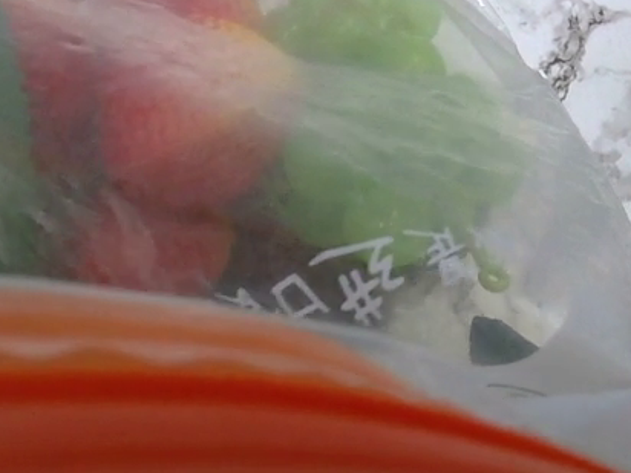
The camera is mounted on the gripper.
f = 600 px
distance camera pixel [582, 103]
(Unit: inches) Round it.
About 10 in.
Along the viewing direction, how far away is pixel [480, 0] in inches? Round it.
I'd say 10 in.
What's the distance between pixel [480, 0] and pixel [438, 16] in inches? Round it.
Estimated: 1 in.
